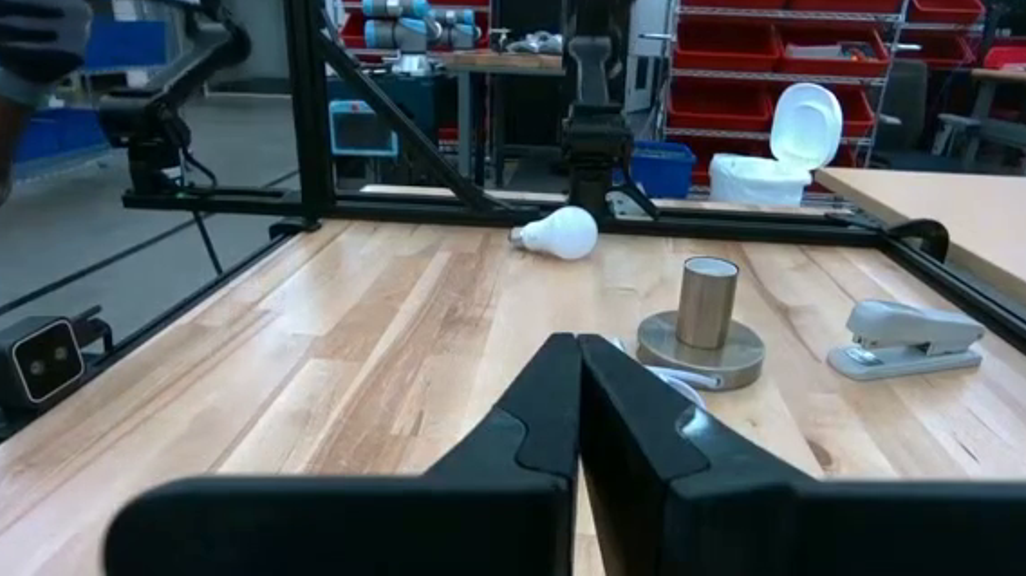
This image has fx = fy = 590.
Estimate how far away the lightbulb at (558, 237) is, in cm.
64.8
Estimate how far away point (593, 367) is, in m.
0.088
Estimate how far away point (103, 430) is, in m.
0.356
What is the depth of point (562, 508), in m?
0.035
